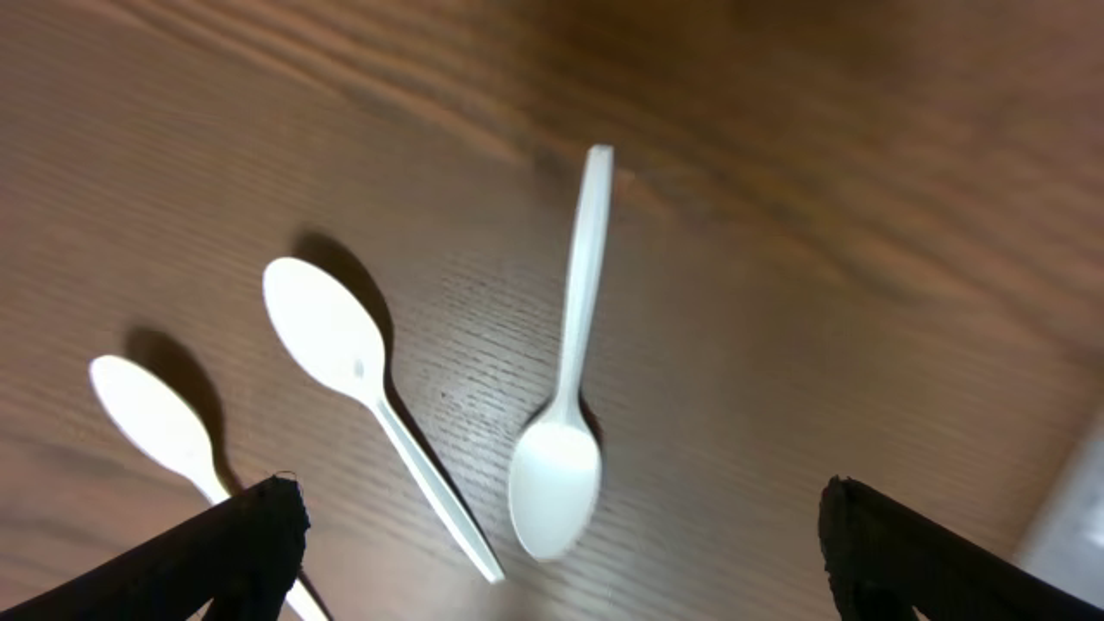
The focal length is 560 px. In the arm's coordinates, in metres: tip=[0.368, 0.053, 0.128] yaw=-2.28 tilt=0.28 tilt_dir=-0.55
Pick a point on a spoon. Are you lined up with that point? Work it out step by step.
Spoon: at (558, 459)
Where the gripper would land: (569, 337)
Offset right in the picture ≈ -0.005 m
Offset up in the picture ≈ -0.051 m
Picture right, in the arm's axes = (cos(yaw), sin(yaw)) = (cos(-2.28), sin(-2.28)) = (-0.651, -0.759)
Picture up, in the arm's axes = (-sin(yaw), cos(yaw)) = (0.759, -0.651)
Move = offset right × picture right + offset up × picture up = -0.005 × (-0.651, -0.759) + (-0.051) × (0.759, -0.651) = (-0.035, 0.037) m
Target = tip + move = (0.368, 0.053) + (-0.035, 0.037) = (0.333, 0.090) m
Length of the move = √((-0.035)² + 0.037²) = 0.051 m
Lined up (within 0.02 m)? 0.051 ≥ 0.02, so no
